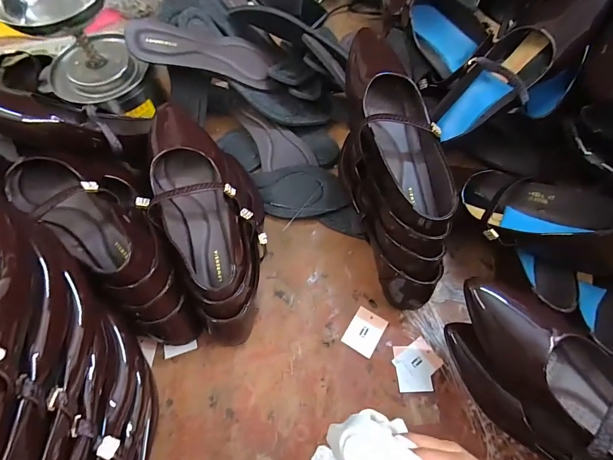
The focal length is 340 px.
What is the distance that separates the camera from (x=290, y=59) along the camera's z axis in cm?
56.3

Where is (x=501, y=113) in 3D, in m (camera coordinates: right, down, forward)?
(0.273, -0.163, 0.474)

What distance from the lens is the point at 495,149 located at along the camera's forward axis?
0.504 metres

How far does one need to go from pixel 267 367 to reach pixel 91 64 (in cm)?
47.1

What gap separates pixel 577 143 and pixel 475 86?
5.90 inches

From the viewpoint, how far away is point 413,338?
0.413m

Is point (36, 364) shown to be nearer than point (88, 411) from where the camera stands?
Yes

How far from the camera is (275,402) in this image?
385mm

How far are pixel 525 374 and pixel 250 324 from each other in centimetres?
28.4

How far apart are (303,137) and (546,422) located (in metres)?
0.453

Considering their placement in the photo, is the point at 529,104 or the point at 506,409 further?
the point at 529,104

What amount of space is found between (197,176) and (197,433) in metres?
0.296

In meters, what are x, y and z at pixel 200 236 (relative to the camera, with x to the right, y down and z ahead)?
(-0.125, 0.008, 0.400)

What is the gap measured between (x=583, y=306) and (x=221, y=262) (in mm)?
459

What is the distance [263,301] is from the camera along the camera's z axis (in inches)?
17.18

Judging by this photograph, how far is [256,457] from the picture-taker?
36.0 cm

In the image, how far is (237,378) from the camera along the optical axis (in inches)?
15.57

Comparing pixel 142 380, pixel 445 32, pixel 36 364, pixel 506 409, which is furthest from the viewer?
pixel 445 32

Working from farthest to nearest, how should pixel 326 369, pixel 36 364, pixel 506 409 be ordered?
pixel 326 369
pixel 506 409
pixel 36 364

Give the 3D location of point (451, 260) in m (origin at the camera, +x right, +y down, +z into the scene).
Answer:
(0.197, 0.041, 0.460)

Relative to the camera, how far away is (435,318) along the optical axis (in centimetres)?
42.0

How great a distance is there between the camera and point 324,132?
0.542 metres

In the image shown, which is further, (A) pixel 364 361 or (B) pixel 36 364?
(A) pixel 364 361
